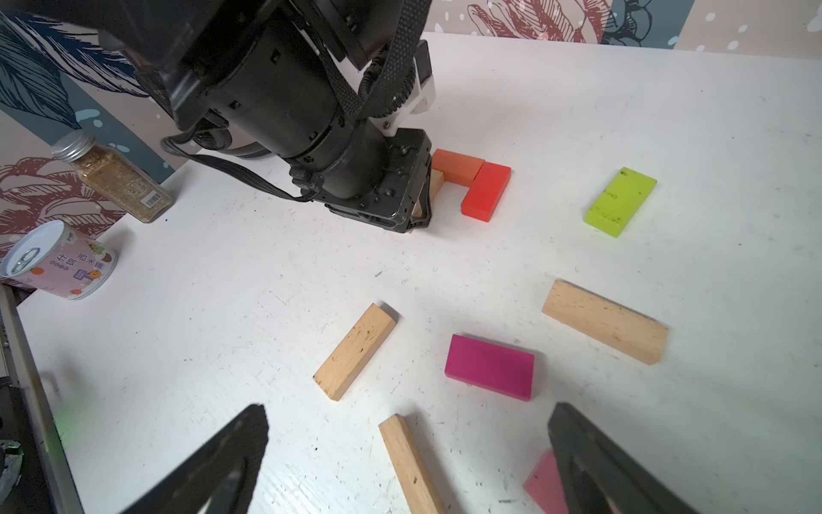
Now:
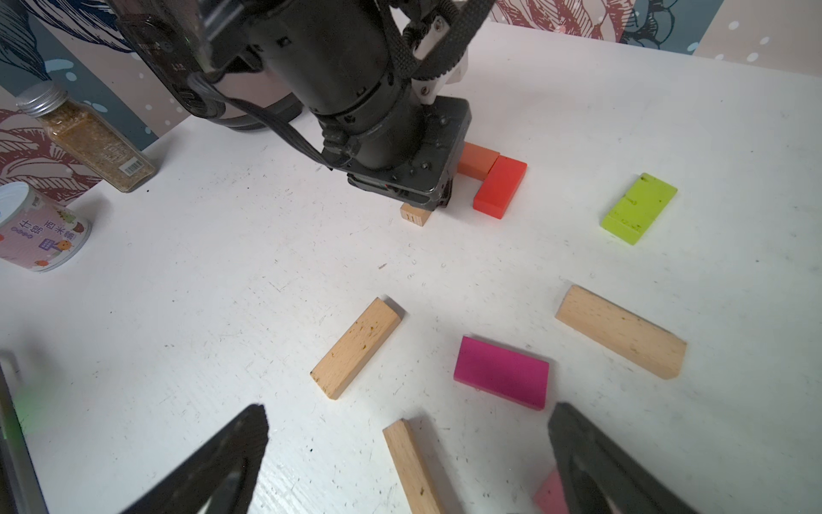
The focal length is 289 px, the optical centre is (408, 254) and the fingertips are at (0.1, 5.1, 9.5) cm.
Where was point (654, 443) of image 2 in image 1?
[640, 428]
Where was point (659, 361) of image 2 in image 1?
[640, 347]
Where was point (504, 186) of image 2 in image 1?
[490, 191]
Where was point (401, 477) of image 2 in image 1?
[396, 468]
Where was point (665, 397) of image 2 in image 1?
[650, 382]
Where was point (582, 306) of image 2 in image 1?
[565, 299]
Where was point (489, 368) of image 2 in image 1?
[478, 363]
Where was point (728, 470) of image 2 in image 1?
[714, 449]
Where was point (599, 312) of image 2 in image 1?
[581, 303]
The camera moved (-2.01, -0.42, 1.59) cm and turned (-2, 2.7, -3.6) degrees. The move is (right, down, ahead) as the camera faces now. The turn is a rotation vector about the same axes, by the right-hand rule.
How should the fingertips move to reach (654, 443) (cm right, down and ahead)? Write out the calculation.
Same point in image 1: (640, 428)
Lens distortion: small
Corrected for the turn = (640, 428) rotated by (2, -2.7, 3.6) degrees = (604, 422)
Shift in x = 604 - 654 = -50 px
Pixels from centre = 604 - 408 = 196 px
Depth = (focal length * move right - pixels from centre * move ahead) / shift = (289 * (-2.01) - 196 * 1.59) / (-50) = (-580.89 - 311.64) / (-50) = -892.53 / (-50) = 17.9 cm
Right of the camera ~ 15.3 cm
Down from the camera ~ 11.0 cm
From the fingertips = (right, down, depth) - fingertips = (15.3, 11.0, 17.9) - (0.1, 5.1, 9.5) = (15.2, 5.9, 8.4) cm
Between the fingers? no
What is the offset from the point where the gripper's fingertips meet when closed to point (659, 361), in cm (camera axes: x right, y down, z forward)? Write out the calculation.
Same point in image 1: (640, 347)
Lens distortion: small
Corrected for the turn = (640, 347) rotated by (2, -2.7, 3.6) degrees = (610, 346)
Shift in x = 610 - 659 = -49 px
Pixels from centre = 610 - 408 = 202 px
Depth = (focal length * move right - pixels from centre * move ahead) / shift = (289 * (-2.01) - 202 * 1.59) / (-49) = (-580.89 - 321.18) / (-49) = -902.07 / (-49) = 18.4 cm
Right of the camera ~ 16.0 cm
Down from the camera ~ 6.4 cm
From the fingertips = (right, down, depth) - fingertips = (16.0, 6.4, 18.4) - (0.1, 5.1, 9.5) = (15.9, 1.3, 8.9) cm
Between the fingers? no
